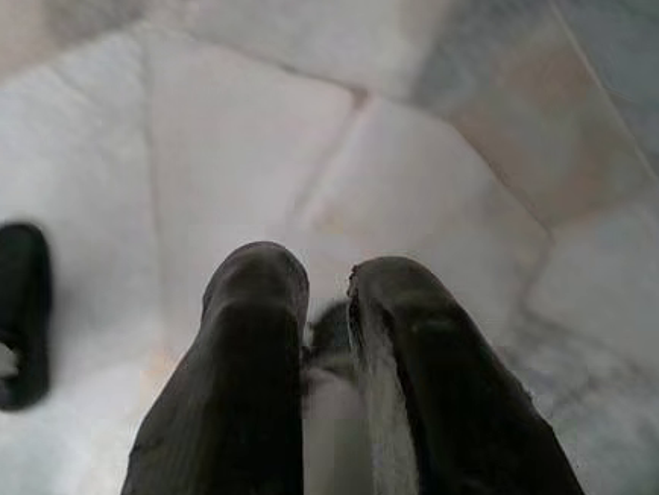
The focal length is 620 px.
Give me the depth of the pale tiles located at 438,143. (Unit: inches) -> 25.7 inches
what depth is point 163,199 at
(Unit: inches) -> 25.0 inches
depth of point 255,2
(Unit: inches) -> 24.5 inches
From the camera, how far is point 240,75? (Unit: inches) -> 24.6 inches
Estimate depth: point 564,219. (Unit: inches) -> 25.9 inches
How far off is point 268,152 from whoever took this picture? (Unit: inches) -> 25.3 inches
